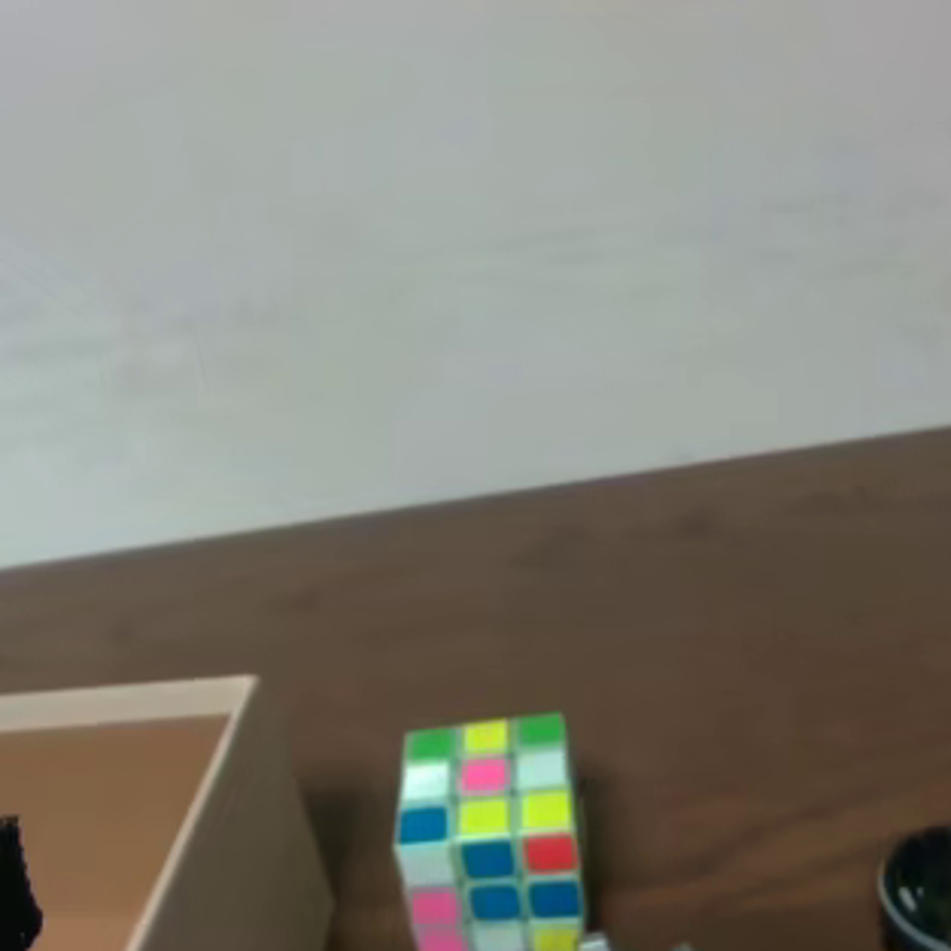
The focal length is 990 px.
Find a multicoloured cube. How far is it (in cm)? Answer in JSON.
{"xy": [490, 809], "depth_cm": 29.8}
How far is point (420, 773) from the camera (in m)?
0.318
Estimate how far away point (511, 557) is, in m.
0.552
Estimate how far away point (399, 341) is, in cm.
58.5
